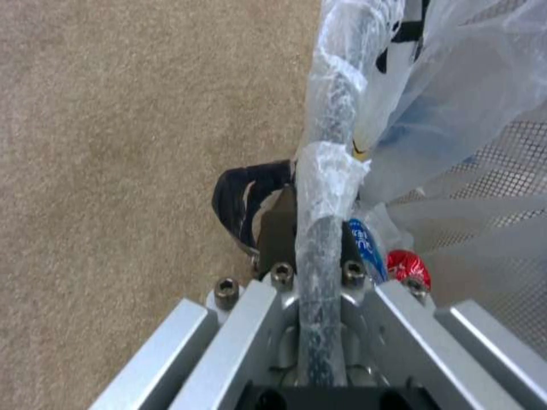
How far off is pixel 179,275 from pixel 137,296 (centimeters)? A rough figure will do. Digits only. -> 4
What is the direct line distance between pixel 34,317 and pixel 106,310 (centimeters)? A rough figure will do. Digits only. -> 6
Could you check if pixel 78,266 is closer to the camera than 10 cm? Return a boolean. -> false
how much farther is pixel 260,65 compared to pixel 137,296
I need it in centimeters. A rough figure will do. Digits only. -> 10
Judging from the image, how far is pixel 184,213 from pixel 260,65 (centimeters)? A rough figure will do. Digits only. -> 19
Estimate the distance from the camera to pixel 179,275. I need it in centimeters. A rough figure will do. Digits only. -> 30
What's the z-distance of pixel 184,213 from the camera (centimeters)? A rough figure will do. Digits only. -> 32
Work out how far pixel 106,310 is from the camera's viewpoint. I need it in centimeters. A rough figure will do. Digits only. -> 28
